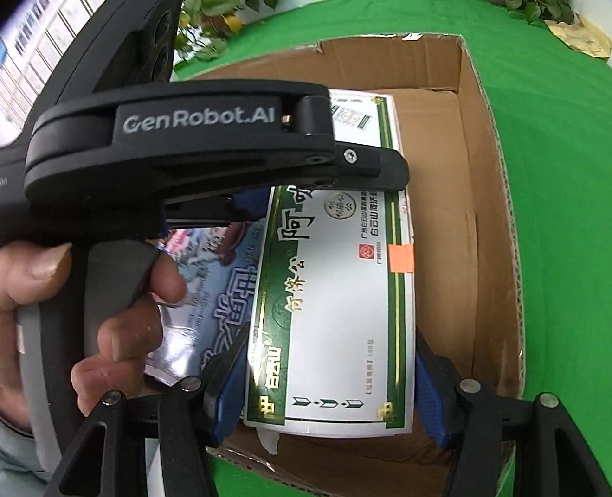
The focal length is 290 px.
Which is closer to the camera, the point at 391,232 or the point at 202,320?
the point at 391,232

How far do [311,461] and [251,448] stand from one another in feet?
0.106

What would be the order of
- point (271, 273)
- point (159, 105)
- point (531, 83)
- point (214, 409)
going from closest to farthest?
point (159, 105)
point (214, 409)
point (271, 273)
point (531, 83)

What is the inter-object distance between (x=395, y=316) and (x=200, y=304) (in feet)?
0.409

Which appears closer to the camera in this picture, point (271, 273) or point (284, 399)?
point (284, 399)

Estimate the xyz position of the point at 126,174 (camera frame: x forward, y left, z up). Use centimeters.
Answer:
(5.1, 3.9, 1.6)

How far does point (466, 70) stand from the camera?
194 millimetres

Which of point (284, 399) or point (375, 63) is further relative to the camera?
point (375, 63)

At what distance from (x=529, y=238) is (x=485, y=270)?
0.062m

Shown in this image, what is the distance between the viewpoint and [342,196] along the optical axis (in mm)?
129

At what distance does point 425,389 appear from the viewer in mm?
81

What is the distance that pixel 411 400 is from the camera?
3.46 inches

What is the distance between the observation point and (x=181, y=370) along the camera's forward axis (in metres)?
0.155

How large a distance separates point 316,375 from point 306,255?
1.91 inches

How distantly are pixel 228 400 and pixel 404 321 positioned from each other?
6.9 cm

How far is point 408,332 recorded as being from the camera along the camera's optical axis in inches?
3.93

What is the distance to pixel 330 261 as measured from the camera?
11.7cm

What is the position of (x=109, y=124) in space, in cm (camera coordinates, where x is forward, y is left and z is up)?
(4.6, 4.2, 2.6)

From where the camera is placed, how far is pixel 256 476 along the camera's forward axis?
0.144 meters

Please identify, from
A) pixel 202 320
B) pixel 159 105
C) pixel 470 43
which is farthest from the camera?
pixel 470 43

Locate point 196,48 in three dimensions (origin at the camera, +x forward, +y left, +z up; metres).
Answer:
(0.684, 0.354, 0.618)

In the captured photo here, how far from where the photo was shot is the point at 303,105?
0.214ft
